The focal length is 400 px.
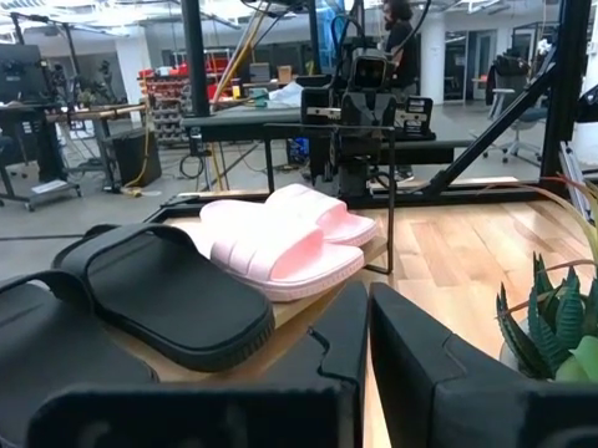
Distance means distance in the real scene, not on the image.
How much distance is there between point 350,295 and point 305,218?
37.1 centimetres

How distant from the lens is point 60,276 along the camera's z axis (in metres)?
0.366

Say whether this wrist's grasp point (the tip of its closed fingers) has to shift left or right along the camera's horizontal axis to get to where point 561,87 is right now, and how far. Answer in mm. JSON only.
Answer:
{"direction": "right", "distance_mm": 410}

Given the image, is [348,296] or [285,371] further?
[348,296]

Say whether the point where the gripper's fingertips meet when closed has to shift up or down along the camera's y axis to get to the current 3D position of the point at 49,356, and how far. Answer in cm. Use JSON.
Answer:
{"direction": "down", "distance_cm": 8.1}

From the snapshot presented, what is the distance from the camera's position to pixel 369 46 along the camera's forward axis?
54.1 cm

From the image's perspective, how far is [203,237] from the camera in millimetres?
433

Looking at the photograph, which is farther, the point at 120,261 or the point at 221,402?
the point at 120,261

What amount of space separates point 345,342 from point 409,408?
16 mm

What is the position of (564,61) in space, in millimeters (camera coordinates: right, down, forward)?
(427, -261, 614)

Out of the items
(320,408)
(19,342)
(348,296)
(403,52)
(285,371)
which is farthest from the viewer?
(403,52)

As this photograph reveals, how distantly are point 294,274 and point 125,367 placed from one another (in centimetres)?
16.2

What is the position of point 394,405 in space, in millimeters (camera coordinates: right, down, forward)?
(18, 35, 76)

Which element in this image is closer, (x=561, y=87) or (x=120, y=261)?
(x=120, y=261)

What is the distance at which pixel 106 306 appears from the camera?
0.356 m

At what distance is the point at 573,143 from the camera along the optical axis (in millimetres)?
652

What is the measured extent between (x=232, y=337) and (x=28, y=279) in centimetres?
19.5

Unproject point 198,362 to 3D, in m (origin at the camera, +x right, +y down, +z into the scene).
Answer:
(-0.073, 0.102, 0.302)

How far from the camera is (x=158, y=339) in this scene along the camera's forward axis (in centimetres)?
32.0

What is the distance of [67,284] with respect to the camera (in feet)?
1.203

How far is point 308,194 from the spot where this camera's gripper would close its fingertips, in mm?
437

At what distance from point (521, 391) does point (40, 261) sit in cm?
284.5

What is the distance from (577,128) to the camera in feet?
2.117

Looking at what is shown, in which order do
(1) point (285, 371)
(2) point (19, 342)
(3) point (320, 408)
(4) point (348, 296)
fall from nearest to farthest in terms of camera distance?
(3) point (320, 408)
(1) point (285, 371)
(4) point (348, 296)
(2) point (19, 342)

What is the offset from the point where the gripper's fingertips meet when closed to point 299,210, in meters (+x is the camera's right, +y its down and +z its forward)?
(-0.017, -0.036, 0.380)

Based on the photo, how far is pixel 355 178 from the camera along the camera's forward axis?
0.671m

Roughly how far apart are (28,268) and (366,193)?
238.3 centimetres
